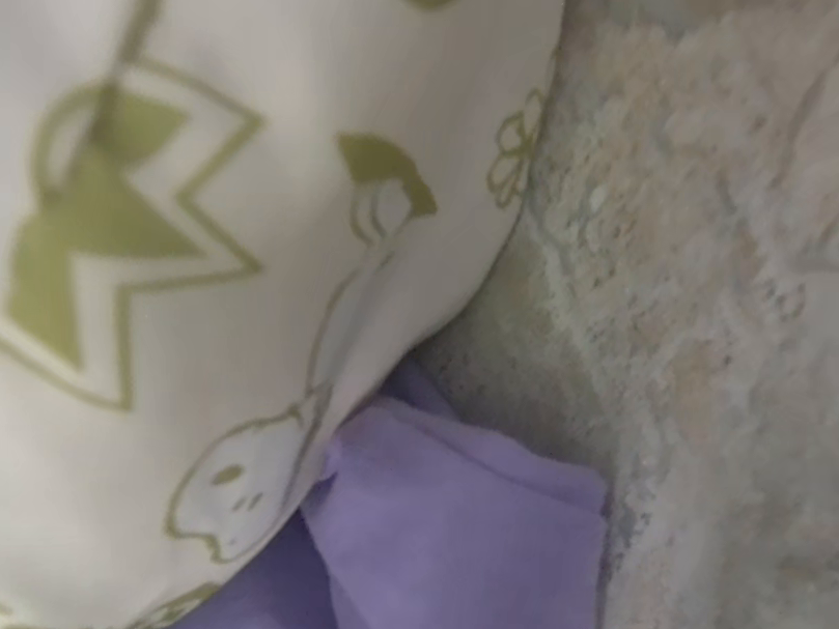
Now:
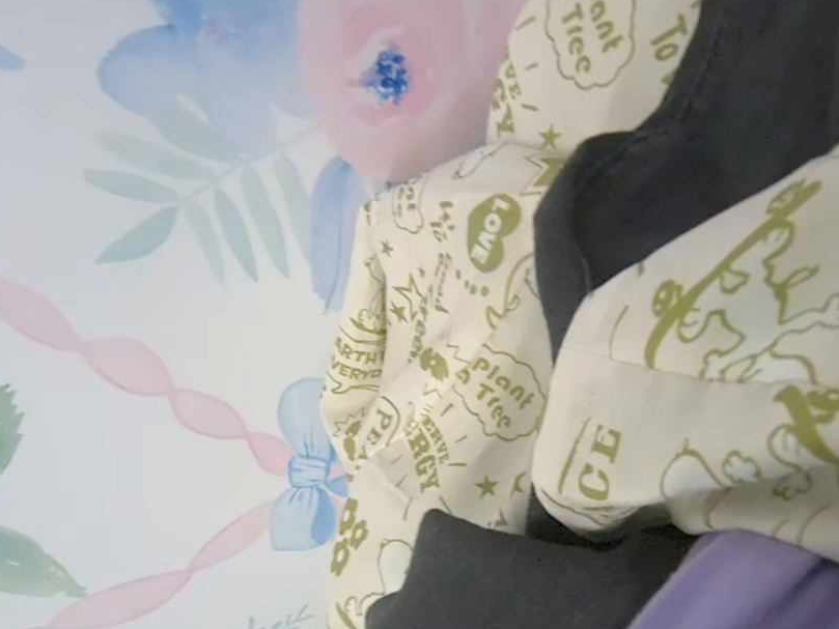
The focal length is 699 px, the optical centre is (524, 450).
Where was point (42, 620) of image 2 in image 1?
out of view
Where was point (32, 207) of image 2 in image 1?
out of view
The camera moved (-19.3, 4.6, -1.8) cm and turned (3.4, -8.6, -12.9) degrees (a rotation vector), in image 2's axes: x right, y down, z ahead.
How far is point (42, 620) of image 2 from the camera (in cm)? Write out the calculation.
Match in image 1: out of view, so can't triangulate
Depth ≈ 46.9 cm
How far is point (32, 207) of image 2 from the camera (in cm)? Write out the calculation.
Match in image 1: out of view, so can't triangulate
Depth ≈ 34.2 cm
